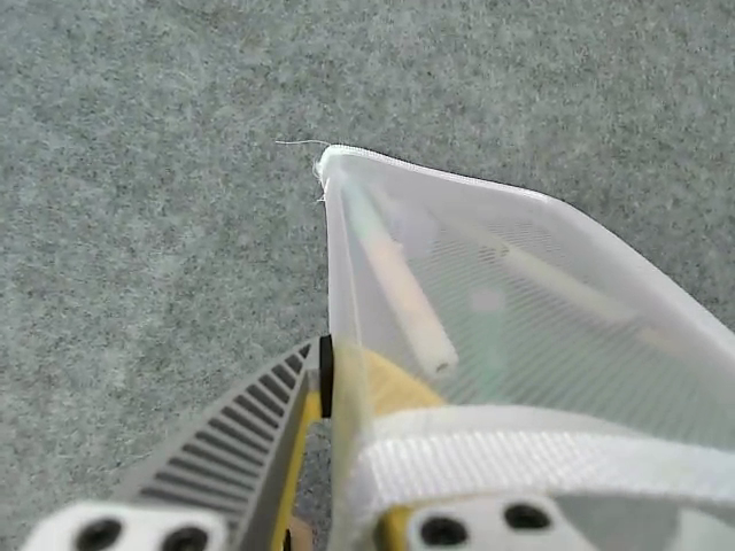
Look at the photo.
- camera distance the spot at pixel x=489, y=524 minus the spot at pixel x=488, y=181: -21.3 centimeters
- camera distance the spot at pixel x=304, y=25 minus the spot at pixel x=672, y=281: -4.1 centimeters
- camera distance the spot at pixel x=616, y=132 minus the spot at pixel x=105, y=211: 4.5 centimeters
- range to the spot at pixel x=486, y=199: 27.2 centimeters
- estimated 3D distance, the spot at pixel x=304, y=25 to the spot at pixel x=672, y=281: 25.2 centimeters
